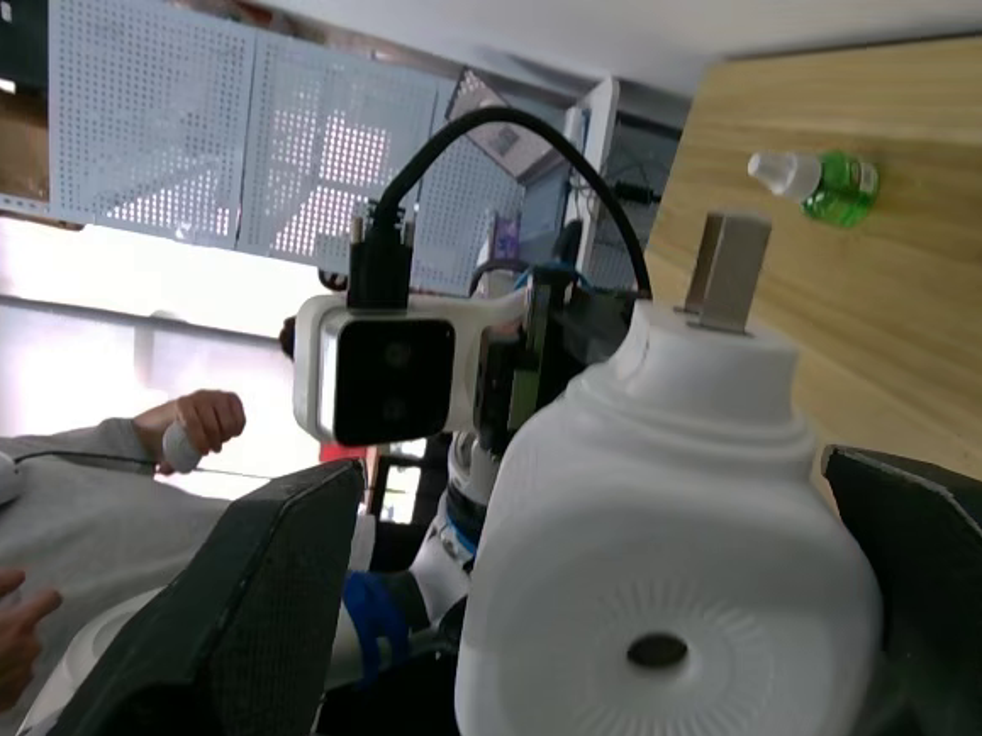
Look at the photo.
Q: From this photo, how wide is the small green bottle? Tell me briefly.
A: 3.3 cm, roughly.
Q: From this photo, how wide is the white cap? Tell me briefly.
A: 2.5 cm, roughly.
Q: What's the camera depth reading for the small green bottle? Tell me briefly.
A: Around 40.1 cm.
Q: length the white cap please
Tell me briefly.
A: Roughly 3.8 cm.
Q: distance camera the white cap
Tell me briefly.
A: Depth: 39.9 cm.
